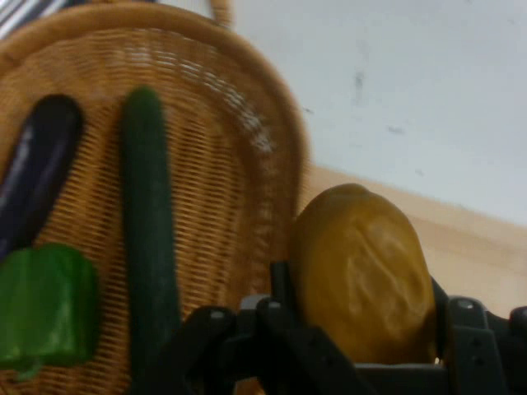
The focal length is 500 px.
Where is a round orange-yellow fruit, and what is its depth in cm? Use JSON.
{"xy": [362, 272], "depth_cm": 14.5}
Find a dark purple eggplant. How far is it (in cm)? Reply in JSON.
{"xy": [37, 169], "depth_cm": 38.1}
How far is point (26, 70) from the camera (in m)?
0.405
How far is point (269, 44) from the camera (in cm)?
47.7
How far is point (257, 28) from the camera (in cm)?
48.2
